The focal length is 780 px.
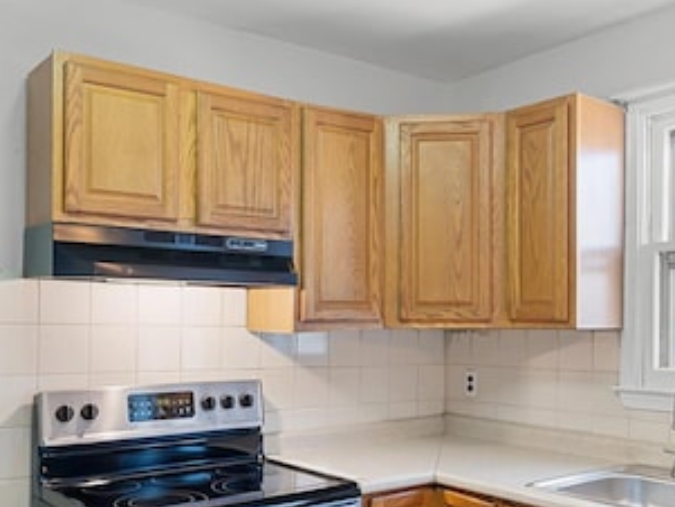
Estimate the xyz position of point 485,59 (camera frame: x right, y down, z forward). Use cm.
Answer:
(62, -80, 330)

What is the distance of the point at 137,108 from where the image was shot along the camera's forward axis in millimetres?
2411

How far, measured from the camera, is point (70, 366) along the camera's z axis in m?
2.53

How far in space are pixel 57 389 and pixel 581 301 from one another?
5.75ft

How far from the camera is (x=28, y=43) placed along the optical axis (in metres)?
2.54

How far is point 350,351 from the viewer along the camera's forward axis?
10.5 ft

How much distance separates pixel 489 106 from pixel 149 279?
5.89ft

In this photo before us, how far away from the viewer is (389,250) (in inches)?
116

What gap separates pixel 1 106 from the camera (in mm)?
2473

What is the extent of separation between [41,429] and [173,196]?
2.65 feet

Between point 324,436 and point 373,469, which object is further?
point 324,436

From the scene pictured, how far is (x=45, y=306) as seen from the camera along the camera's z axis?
2.51m

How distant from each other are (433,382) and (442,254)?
793 millimetres

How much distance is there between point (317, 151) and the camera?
282 cm

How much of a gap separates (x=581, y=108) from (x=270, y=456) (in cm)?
168

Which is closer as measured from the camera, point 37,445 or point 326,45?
point 37,445

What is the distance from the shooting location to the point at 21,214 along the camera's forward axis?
247cm

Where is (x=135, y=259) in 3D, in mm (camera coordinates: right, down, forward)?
(-582, 21, 2298)

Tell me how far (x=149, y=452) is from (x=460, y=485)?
1.02m

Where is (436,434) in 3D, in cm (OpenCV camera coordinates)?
(44, 81, 343)

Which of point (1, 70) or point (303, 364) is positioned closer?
point (1, 70)
